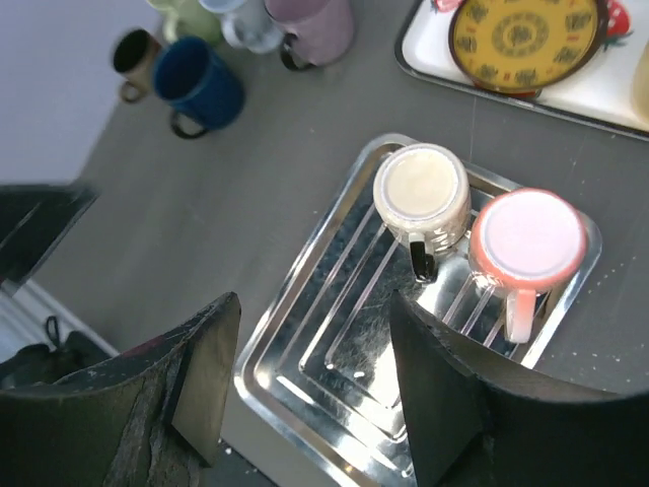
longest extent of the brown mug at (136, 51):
101 mm
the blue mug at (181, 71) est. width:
91 mm
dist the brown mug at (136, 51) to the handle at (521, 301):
556 mm
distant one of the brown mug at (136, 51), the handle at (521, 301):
the brown mug
